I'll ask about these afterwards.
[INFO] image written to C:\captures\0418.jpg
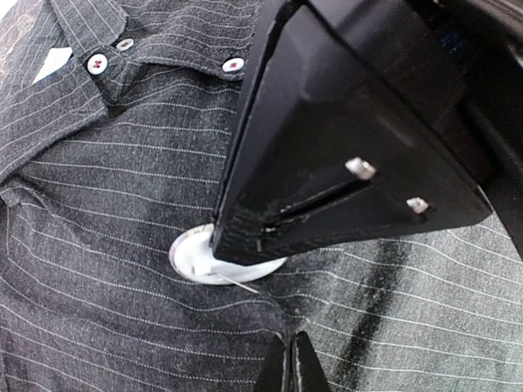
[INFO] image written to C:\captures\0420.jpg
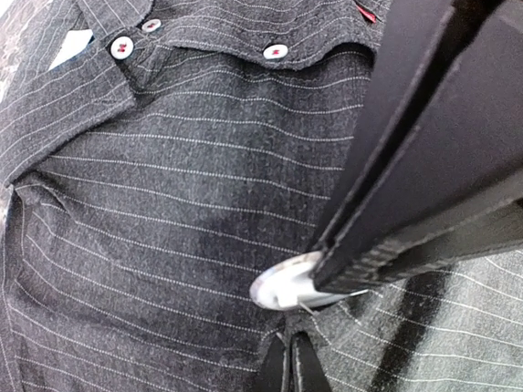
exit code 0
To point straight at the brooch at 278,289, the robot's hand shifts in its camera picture up.
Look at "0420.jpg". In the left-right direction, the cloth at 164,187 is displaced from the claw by 5.1 cm to the left.
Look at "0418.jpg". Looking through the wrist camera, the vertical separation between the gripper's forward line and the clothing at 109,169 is 3.9 cm up.
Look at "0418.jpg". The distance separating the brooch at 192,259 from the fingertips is 4.4 cm.
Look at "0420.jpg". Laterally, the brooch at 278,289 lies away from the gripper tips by 0.4 cm to the left.
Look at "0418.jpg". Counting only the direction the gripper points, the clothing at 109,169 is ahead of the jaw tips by 5.6 cm.
